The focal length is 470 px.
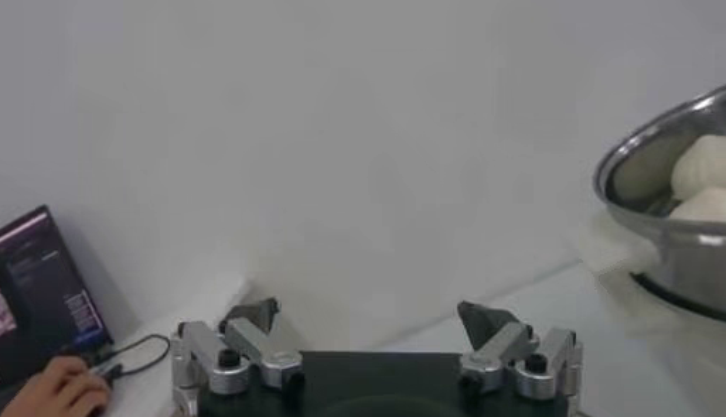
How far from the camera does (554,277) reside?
0.713 m

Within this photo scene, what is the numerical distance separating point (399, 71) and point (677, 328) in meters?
0.458

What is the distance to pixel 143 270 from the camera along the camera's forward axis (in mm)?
767

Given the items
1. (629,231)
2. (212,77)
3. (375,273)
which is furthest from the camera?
(375,273)

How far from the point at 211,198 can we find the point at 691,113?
0.627 metres

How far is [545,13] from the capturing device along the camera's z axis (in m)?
0.626

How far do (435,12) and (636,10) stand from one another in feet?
0.871

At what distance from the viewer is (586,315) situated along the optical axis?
0.608 m

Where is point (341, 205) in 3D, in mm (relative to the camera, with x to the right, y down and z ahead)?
(-33, -5, 717)

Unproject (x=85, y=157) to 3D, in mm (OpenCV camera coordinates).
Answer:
(-443, -81, 724)

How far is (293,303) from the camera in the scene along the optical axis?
76.4cm

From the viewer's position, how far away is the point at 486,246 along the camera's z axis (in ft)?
2.357

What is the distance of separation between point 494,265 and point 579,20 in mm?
367

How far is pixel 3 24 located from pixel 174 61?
27.4cm

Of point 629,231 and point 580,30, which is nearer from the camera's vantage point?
point 629,231

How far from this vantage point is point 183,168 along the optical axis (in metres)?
0.719

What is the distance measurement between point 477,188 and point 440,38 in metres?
0.222

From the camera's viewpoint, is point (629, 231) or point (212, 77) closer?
point (629, 231)

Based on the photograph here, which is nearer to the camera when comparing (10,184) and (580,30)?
(580,30)

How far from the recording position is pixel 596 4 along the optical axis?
61.8 centimetres

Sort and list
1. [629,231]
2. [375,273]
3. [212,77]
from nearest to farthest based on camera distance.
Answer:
[629,231] < [212,77] < [375,273]

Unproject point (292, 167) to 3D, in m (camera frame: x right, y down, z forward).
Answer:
(-0.108, -0.063, 0.707)

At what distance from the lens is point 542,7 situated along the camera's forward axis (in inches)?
24.58
